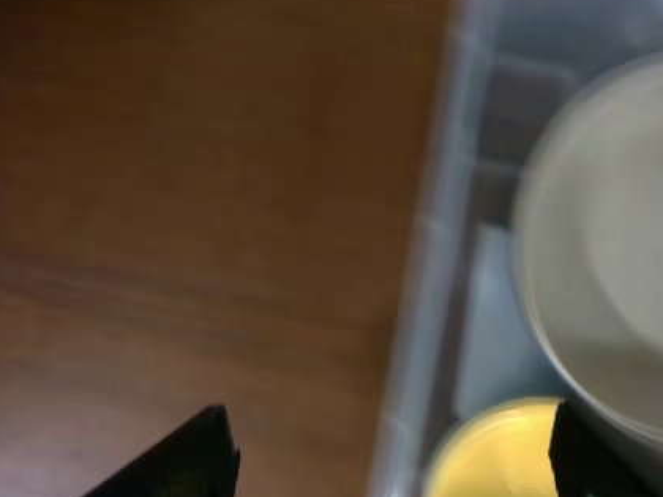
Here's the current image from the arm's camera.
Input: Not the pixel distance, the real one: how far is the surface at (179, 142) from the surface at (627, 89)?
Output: 29 cm
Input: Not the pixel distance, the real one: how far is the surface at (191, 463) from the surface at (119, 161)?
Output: 33 cm
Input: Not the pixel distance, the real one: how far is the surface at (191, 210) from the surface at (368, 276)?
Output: 13 cm
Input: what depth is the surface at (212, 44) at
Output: 37 cm
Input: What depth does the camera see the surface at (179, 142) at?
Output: 37 cm
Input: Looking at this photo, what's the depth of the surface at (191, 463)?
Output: 8 cm
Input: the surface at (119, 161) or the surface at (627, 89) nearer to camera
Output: the surface at (627, 89)
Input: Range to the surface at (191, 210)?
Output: 36 cm
